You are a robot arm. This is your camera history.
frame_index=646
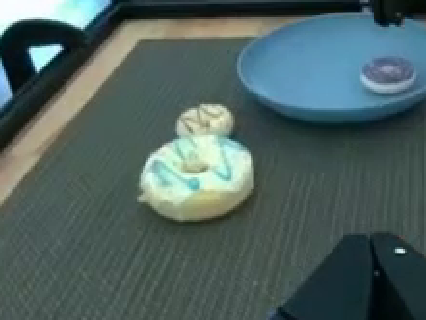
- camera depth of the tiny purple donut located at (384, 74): 57.6 cm
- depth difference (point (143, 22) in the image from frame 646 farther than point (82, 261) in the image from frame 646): 37.0 cm
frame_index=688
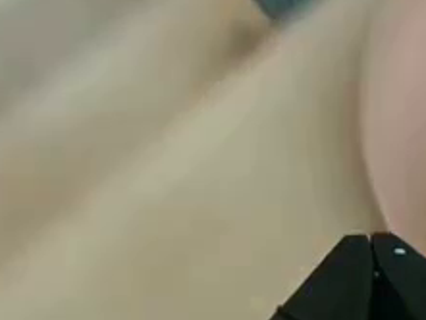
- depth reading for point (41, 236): 24.8 cm
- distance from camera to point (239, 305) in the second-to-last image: 38.5 cm
